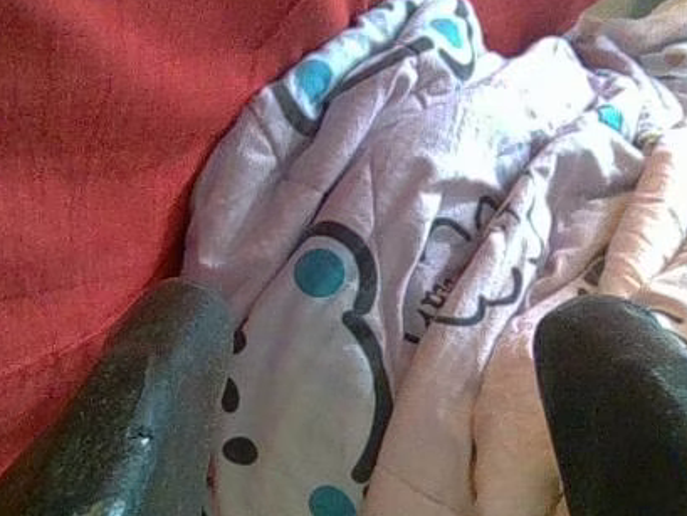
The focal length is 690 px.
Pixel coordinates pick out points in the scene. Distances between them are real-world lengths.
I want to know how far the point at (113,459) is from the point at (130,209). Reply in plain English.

Measured in 3D, the distance from the point at (113,459) to the point at (130,209) is 24.7 cm.

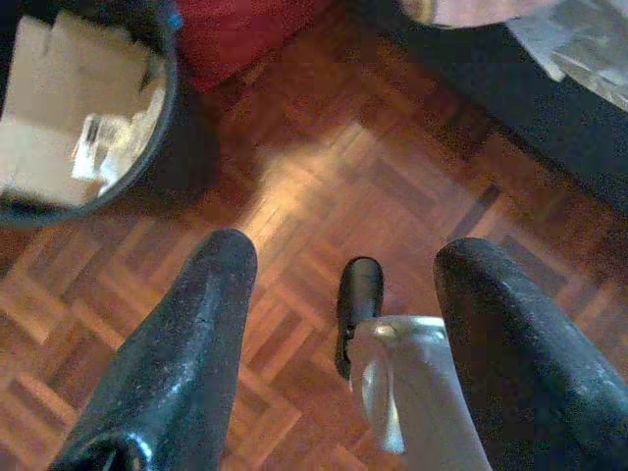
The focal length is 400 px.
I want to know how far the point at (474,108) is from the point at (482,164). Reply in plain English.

Measured in 3D, the distance from the point at (474,108) to the point at (482,164) is 9.3 cm.

